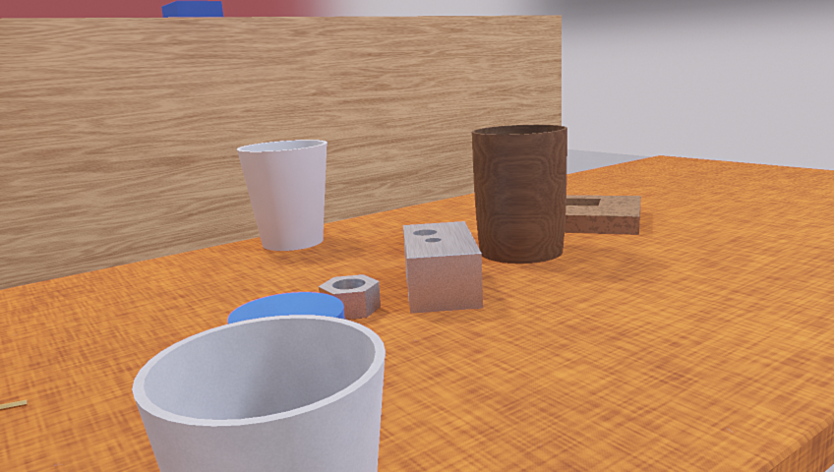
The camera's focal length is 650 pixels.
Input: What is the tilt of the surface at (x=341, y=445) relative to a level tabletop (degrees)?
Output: 83
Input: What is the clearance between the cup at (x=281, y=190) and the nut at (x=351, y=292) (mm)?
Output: 166
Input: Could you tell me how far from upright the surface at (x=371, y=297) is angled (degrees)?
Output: 0
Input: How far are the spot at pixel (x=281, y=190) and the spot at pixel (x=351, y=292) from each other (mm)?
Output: 209
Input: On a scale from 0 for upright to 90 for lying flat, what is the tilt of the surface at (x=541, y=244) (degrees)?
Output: 4
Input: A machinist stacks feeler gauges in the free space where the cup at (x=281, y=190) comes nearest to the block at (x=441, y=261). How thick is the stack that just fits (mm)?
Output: 135
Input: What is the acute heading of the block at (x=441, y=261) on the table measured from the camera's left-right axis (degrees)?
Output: 87
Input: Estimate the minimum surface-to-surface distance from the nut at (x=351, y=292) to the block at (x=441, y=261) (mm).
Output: 21
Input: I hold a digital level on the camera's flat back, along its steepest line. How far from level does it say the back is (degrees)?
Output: 75
